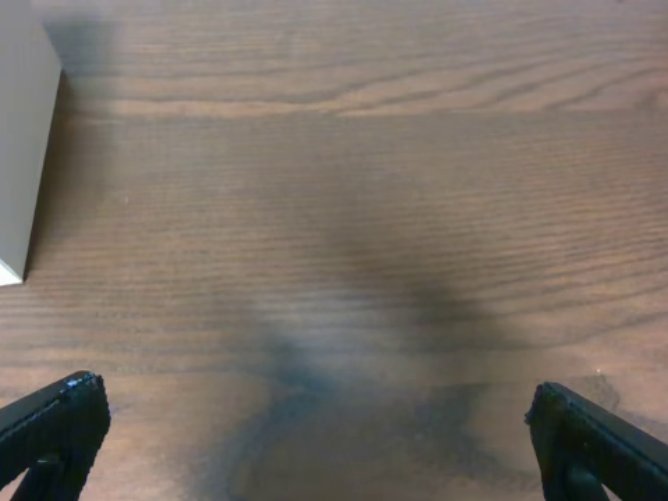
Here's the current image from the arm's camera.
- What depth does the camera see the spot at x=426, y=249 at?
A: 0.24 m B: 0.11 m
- A
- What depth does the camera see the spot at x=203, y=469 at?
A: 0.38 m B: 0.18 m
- B
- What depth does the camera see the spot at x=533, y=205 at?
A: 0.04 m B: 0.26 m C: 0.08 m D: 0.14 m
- B
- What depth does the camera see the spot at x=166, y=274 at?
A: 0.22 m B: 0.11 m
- A
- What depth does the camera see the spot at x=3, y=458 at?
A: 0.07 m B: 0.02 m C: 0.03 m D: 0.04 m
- A
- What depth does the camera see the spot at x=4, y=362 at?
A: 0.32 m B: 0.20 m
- B
